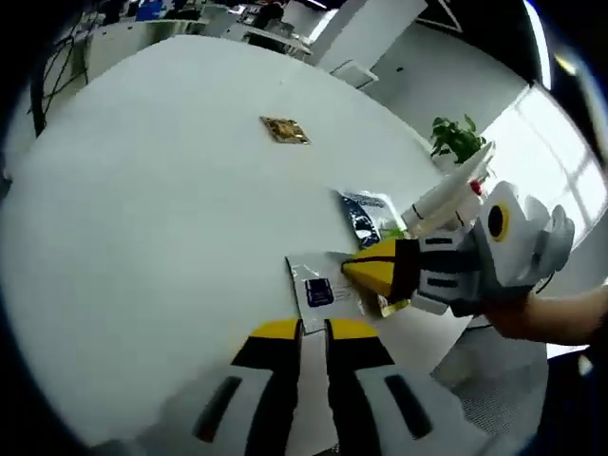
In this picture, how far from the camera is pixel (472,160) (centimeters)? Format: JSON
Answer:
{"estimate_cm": 17.3}
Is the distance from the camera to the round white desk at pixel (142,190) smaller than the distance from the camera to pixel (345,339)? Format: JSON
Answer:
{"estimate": false}
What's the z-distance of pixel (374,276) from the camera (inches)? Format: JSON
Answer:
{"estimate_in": 6.0}
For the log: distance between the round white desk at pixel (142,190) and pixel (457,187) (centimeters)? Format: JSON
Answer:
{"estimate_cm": 34.1}
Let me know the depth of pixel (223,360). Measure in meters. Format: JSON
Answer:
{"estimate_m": 0.096}
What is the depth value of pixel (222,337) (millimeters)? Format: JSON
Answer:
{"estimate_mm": 104}
